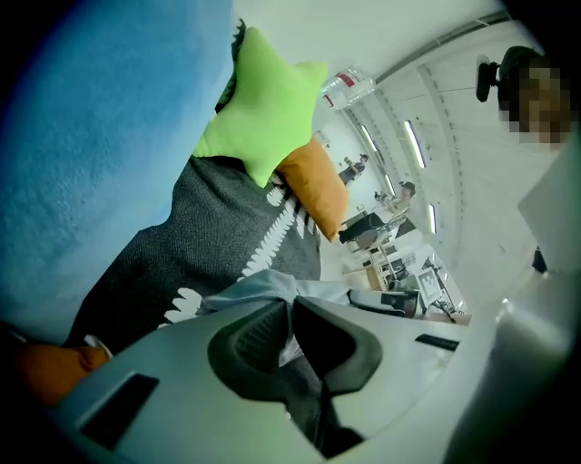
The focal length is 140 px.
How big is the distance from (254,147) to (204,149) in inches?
3.91

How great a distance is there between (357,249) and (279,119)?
11.685ft

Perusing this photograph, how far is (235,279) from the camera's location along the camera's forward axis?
210 mm

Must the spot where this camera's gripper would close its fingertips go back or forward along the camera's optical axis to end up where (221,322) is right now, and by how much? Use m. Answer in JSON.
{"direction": "back", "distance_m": 0.051}

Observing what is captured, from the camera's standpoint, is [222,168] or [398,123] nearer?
[222,168]

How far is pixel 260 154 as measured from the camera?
0.280 meters

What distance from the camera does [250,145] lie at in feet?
0.805

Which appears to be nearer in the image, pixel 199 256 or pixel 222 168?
pixel 199 256

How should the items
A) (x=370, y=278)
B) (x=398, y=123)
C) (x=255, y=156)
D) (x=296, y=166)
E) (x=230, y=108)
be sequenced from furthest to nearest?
(x=398, y=123), (x=370, y=278), (x=296, y=166), (x=255, y=156), (x=230, y=108)

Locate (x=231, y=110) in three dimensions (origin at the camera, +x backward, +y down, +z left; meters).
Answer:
(-0.180, -0.204, 0.097)

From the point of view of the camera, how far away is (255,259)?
0.858 ft

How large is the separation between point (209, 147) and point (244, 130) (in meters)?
0.074

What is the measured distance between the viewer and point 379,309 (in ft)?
0.596

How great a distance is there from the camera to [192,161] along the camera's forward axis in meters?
0.223

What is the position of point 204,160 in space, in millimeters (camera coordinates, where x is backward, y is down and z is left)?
(-248, -147, 177)

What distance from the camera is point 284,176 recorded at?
454mm

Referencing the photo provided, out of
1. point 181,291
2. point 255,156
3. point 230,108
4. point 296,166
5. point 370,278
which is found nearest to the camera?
point 181,291

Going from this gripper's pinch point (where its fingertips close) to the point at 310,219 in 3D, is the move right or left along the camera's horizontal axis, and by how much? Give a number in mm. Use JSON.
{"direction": "right", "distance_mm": 89}

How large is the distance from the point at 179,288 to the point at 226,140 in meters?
0.254

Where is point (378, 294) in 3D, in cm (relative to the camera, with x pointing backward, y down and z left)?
(-19.4, 10.8, -15.0)

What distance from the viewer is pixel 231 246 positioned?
231 millimetres

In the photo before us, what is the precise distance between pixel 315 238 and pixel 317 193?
0.602 ft

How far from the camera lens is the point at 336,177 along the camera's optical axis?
0.536 metres

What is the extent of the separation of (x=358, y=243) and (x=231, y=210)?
3.395 m

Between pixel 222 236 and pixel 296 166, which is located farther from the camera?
pixel 296 166

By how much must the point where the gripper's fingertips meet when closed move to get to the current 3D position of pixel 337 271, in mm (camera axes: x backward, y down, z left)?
(-1670, 517, -660)

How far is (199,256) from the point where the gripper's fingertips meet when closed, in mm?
156
